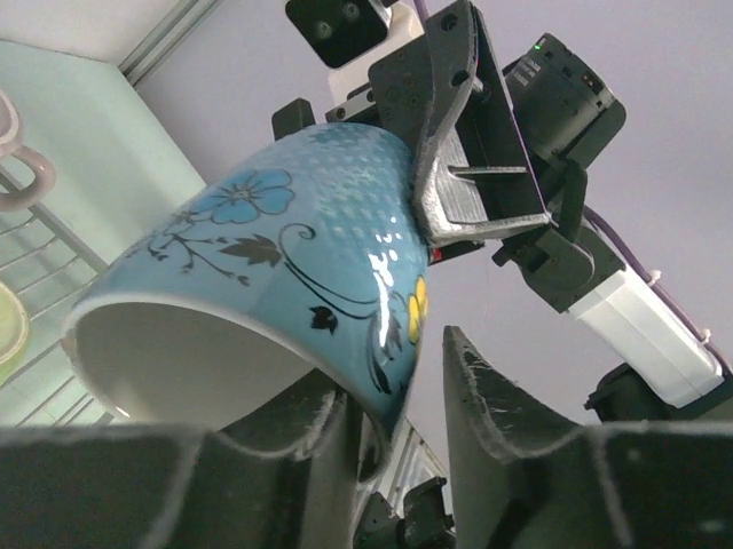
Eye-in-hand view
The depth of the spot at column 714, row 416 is 0.388 metres.
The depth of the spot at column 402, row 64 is 0.225 metres.
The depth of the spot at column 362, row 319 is 0.102 metres.
